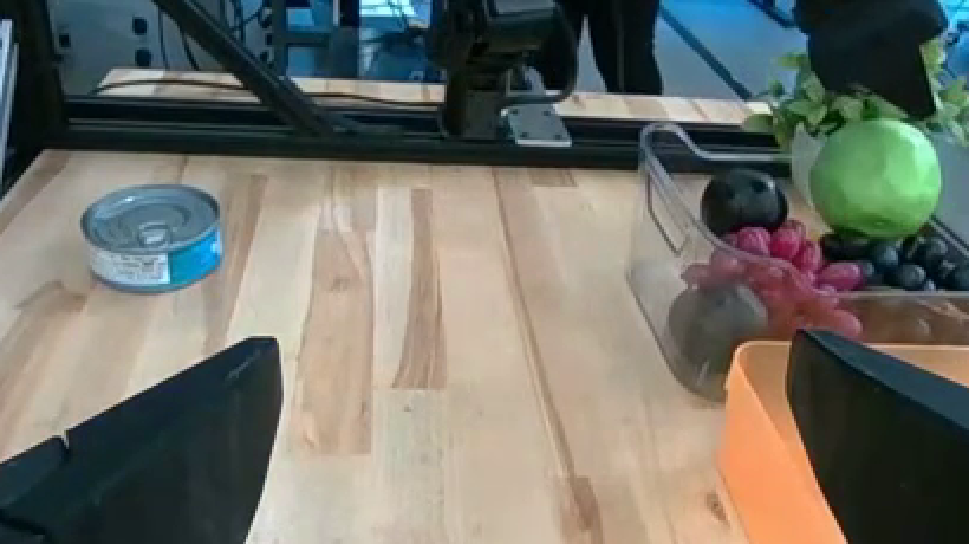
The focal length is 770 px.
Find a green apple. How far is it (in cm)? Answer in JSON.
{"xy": [875, 176], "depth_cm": 48.7}
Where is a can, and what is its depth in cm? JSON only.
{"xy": [150, 225], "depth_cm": 49.2}
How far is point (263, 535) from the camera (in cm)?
34.6
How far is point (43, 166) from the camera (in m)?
0.606
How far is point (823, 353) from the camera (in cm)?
10.0
